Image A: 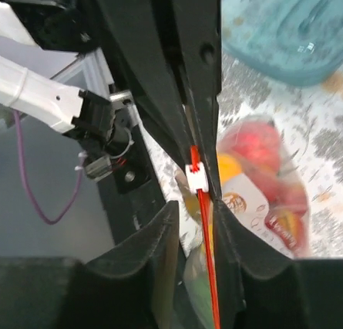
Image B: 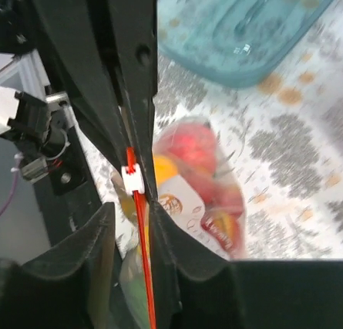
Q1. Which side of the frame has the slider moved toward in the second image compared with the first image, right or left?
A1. Left.

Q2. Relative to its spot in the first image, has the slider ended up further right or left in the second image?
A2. Left.

